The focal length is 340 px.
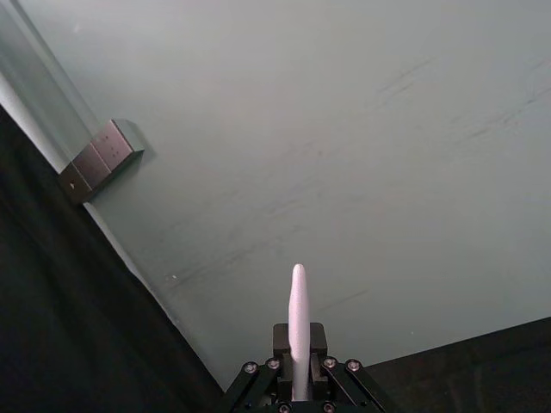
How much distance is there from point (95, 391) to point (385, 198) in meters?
0.806

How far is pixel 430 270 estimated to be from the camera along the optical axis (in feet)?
2.159

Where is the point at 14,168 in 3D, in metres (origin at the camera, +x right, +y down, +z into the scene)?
(-0.647, -0.097, 0.833)

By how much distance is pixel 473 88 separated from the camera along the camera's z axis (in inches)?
21.49

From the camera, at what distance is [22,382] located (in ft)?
2.401

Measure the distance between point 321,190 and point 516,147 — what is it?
0.337 m

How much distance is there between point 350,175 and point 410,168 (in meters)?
0.107

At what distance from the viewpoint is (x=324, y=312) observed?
0.765 m

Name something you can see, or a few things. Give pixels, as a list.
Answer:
- handle [299,315]

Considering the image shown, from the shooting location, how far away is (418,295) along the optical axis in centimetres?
68.1

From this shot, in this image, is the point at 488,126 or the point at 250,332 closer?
the point at 488,126

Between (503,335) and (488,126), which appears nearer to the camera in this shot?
(503,335)

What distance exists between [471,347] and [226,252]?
0.559 meters

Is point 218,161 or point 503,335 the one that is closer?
point 503,335

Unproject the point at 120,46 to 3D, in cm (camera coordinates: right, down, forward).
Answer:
(-33.9, -35.2, 73.6)

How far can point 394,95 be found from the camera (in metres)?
0.587

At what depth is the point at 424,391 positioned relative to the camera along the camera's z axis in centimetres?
33.0

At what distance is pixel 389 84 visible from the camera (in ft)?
1.919
